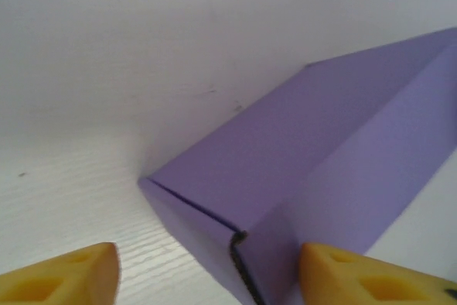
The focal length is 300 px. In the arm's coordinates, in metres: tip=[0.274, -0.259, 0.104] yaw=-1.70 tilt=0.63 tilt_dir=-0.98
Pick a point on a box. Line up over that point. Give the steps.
Box: pixel (310, 153)
Where the gripper would land: (213, 257)
Gap right in the image ≈ 0.034 m
Gap up in the image ≈ 0.031 m
Image right, in the arm's axes = (cos(yaw), sin(yaw)) = (cos(-1.70), sin(-1.70)) = (-0.129, -0.992)
Image up, in the arm's axes = (-sin(yaw), cos(yaw)) = (0.992, -0.129)
Move = gap right * image right + gap up * image up = 0.034 * (-0.129, -0.992) + 0.031 * (0.992, -0.129) = (0.026, -0.038) m
Goal = tip + move = (0.274, -0.259) + (0.026, -0.038) = (0.300, -0.297) m
Distance to move = sqrt(0.026^2 + (-0.038)^2) = 0.046 m
Lined up already (within 0.02 m)? 0.046 >= 0.02, so no
